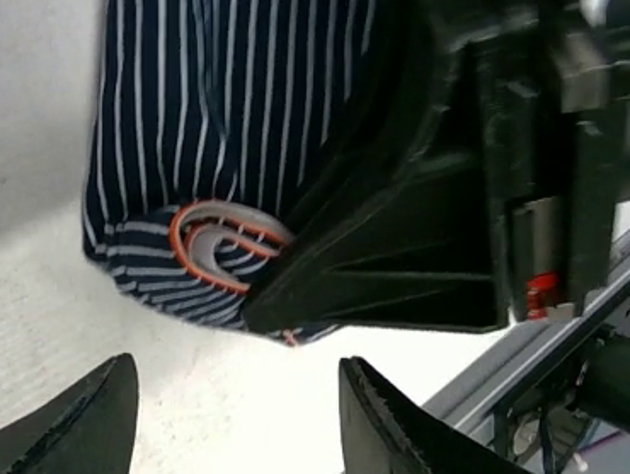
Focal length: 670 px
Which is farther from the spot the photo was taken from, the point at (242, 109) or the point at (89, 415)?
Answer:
point at (242, 109)
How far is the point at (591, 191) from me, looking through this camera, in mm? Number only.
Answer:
154
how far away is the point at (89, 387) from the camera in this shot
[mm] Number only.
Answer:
115
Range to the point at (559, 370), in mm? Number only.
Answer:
456
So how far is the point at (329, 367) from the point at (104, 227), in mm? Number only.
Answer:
137
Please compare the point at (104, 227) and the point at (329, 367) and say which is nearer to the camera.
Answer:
point at (104, 227)
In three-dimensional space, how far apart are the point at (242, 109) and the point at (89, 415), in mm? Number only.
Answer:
135
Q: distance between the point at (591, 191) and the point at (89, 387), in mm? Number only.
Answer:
115
